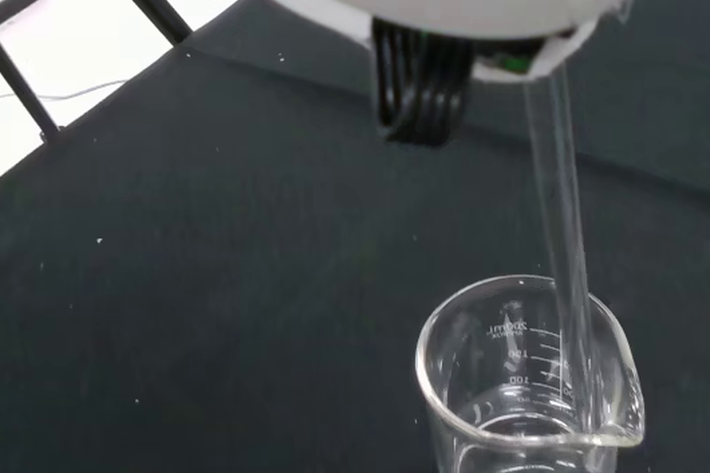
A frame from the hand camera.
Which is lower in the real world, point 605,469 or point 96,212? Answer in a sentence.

Of point 605,469 and point 96,212, point 96,212 is lower.

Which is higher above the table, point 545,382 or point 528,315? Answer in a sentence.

The one that's higher is point 528,315.

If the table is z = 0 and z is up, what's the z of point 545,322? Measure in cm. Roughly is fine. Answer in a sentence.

Relative to the table, the height of point 545,322 is 8 centimeters.

